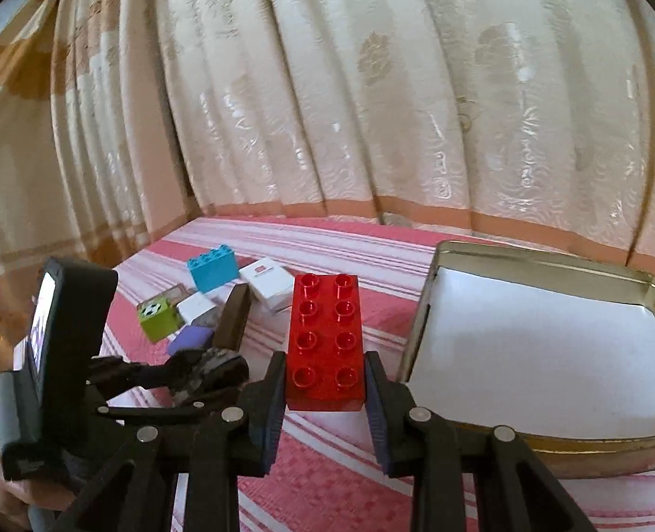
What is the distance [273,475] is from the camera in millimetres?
141

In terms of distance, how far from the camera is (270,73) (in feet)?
1.261

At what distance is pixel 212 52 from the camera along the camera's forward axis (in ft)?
1.352

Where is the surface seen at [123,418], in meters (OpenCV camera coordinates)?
(-0.111, 0.080, 0.109)

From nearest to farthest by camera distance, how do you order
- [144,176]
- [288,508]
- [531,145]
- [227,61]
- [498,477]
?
[498,477] < [288,508] < [531,145] < [227,61] < [144,176]

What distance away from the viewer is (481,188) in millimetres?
351

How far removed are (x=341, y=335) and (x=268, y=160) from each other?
474 mm

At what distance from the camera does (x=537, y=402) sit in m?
0.144

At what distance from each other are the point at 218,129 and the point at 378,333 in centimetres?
51.4

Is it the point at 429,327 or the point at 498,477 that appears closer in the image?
the point at 498,477

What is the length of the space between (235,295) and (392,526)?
0.254 metres

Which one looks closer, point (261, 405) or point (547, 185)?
point (261, 405)

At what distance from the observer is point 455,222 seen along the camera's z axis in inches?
15.35

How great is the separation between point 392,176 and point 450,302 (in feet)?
0.803

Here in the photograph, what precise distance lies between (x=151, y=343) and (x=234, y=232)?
1.008 ft

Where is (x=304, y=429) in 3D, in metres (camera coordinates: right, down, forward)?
(-0.016, 0.110, 0.171)

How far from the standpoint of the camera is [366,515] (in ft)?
0.368

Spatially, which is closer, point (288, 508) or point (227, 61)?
point (288, 508)

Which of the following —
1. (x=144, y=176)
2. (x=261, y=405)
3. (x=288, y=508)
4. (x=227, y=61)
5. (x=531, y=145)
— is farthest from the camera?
(x=144, y=176)

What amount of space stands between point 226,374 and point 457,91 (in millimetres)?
414

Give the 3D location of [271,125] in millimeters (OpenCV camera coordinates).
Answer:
(-93, -240, 440)

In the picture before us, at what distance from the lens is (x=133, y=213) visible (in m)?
0.722

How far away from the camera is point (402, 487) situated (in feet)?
0.408
